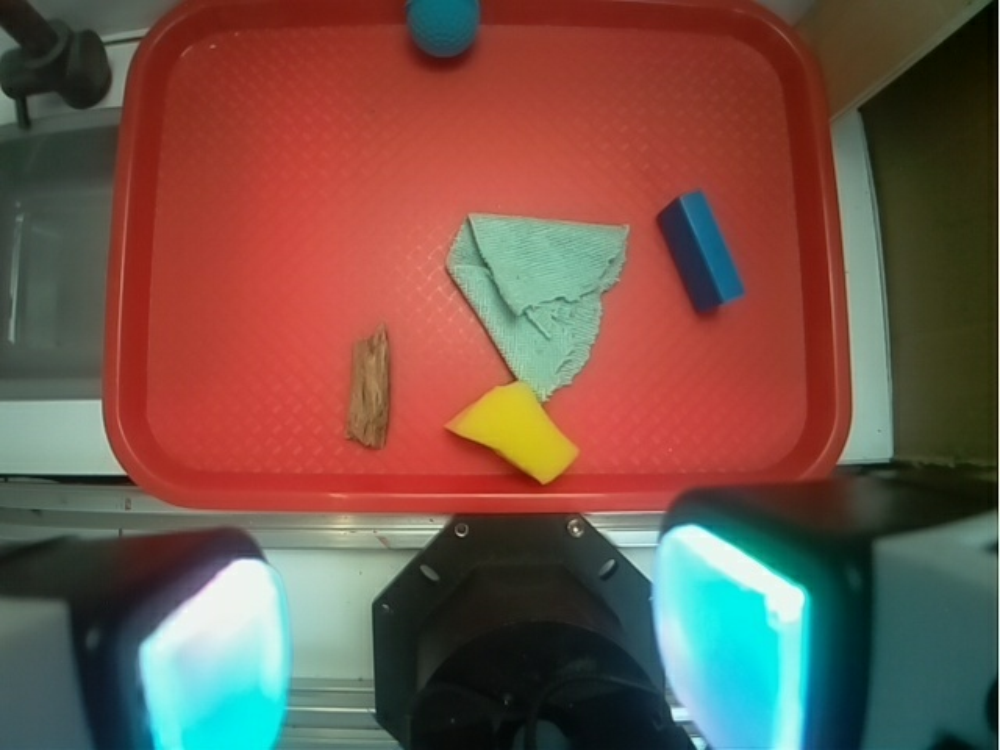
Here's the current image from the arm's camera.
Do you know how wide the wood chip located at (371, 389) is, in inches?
About 0.9 inches.
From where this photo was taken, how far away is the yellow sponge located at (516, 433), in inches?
About 10.0 inches.
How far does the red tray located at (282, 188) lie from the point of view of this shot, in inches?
About 11.3 inches.
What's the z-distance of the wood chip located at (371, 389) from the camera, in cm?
About 27.0 centimeters.
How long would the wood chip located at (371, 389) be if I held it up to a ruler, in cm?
About 6.3 centimeters.
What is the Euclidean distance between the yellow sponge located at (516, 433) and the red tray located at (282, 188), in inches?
About 7.5 inches.
